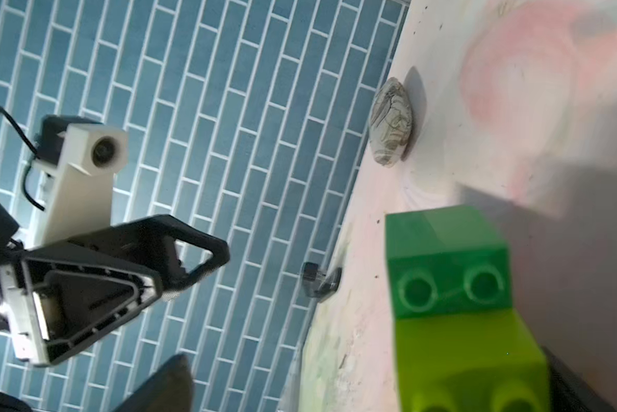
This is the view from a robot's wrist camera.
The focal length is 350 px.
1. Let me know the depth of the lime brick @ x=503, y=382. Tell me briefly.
Somewhere near 65mm.
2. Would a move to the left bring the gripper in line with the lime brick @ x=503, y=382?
no
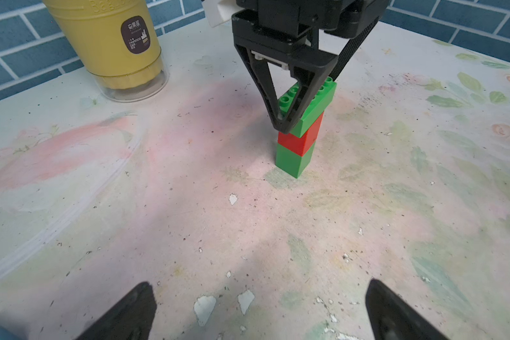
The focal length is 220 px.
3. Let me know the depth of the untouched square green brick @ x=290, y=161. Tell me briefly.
Somewhere near 245mm.
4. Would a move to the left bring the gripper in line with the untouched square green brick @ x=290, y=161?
no
